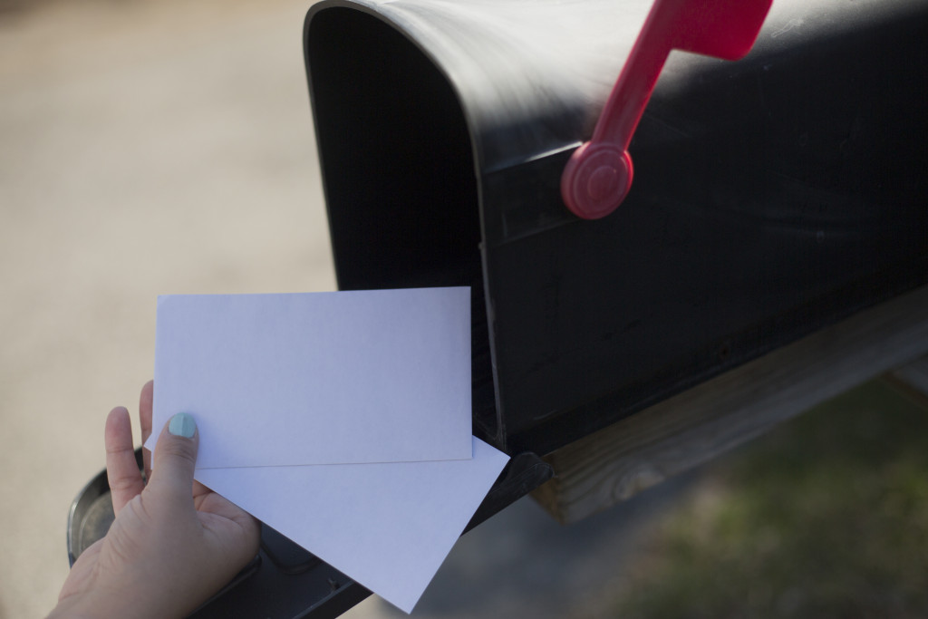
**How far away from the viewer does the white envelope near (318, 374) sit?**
~60.8 cm

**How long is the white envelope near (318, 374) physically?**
~16.3 cm

